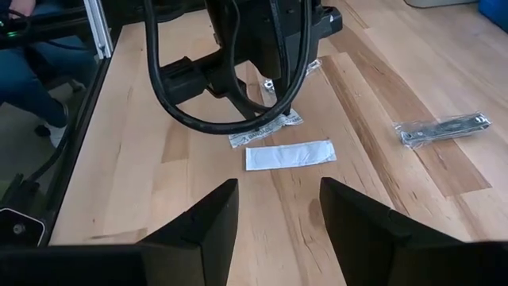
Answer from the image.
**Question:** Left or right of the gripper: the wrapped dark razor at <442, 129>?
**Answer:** Right

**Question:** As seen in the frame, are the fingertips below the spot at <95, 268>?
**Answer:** No

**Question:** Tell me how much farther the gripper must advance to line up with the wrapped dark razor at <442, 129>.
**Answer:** Around 14.7 cm

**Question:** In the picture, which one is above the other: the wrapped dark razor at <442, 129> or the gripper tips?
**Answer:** The wrapped dark razor at <442, 129>

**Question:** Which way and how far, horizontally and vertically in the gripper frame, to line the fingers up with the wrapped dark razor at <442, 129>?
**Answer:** Right by 17.3 cm, down by 2.1 cm

